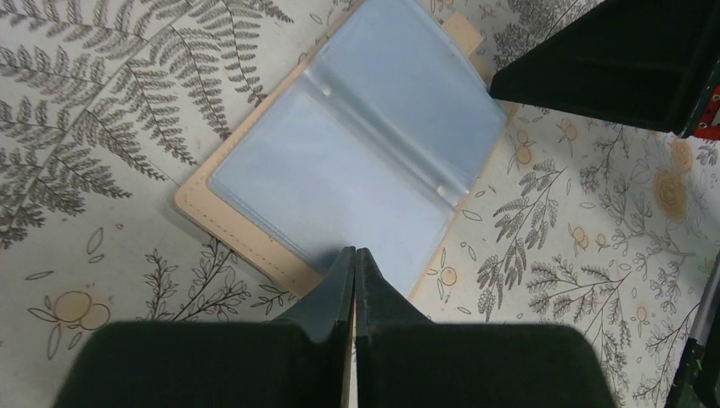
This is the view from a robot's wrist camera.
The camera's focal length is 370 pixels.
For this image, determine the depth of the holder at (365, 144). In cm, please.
The depth is 16.6 centimeters.
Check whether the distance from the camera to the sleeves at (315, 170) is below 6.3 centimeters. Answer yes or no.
no
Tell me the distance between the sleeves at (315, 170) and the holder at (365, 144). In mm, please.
Best guess: 27 millimeters.
